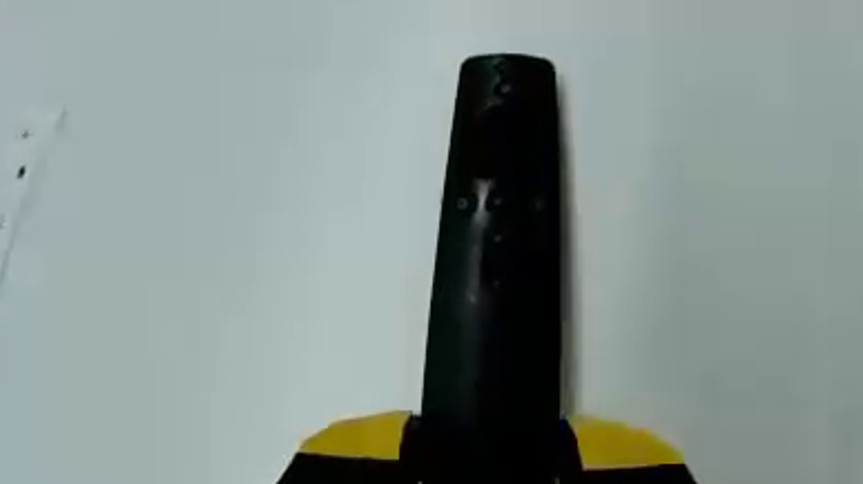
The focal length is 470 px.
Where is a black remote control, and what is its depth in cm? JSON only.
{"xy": [487, 427], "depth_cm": 10.7}
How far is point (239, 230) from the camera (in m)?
0.17
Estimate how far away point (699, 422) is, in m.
0.13
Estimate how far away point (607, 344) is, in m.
0.15
